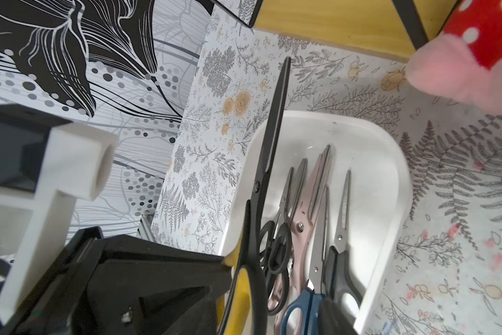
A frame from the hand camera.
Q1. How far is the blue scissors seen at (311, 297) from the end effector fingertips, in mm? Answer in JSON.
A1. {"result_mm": 152}

